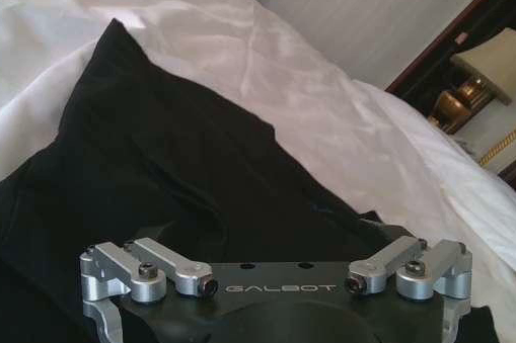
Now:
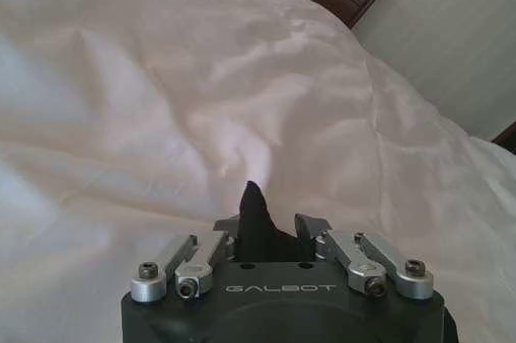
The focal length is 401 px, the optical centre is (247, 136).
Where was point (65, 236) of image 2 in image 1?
[11, 32]
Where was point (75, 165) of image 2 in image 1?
[10, 3]
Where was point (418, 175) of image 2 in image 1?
[282, 79]
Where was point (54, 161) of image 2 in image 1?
out of view
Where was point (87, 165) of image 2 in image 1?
[18, 5]
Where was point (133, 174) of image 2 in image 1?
[49, 18]
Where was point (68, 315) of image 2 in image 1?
[19, 63]
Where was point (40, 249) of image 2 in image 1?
out of view
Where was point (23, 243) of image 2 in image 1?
out of view
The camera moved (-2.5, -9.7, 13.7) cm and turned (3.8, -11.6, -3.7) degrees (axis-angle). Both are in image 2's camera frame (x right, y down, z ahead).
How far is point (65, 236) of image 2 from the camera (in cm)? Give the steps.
In image 1: (11, 32)
Lens distortion: small
Corrected for the turn = (11, 32) rotated by (-3.8, 11.6, 3.7) degrees = (118, 57)
Shift in y = 57 - 236 = -179 px
Pixels from centre = 57 - 136 = -79 px
Depth = (focal length × move down - pixels from centre × move ahead) / shift = (401 × (-9.7) - (-79) × 13.7) / (-179) = (-3889.7 - (-1082.3)) / (-179) = -2807.4 / (-179) = 15.7 cm
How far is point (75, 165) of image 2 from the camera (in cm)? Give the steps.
In image 1: (10, 3)
Lens distortion: small
Corrected for the turn = (10, 3) rotated by (-3.8, 11.6, 3.7) degrees = (119, 31)
Shift in y = 31 - 165 = -134 px
Pixels from centre = 31 - 136 = -105 px
Depth = (focal length × move down - pixels from centre × move ahead) / shift = (401 × (-9.7) - (-105) × 13.7) / (-134) = (-3889.7 - (-1438.5)) / (-134) = -2451.2 / (-134) = 18.3 cm
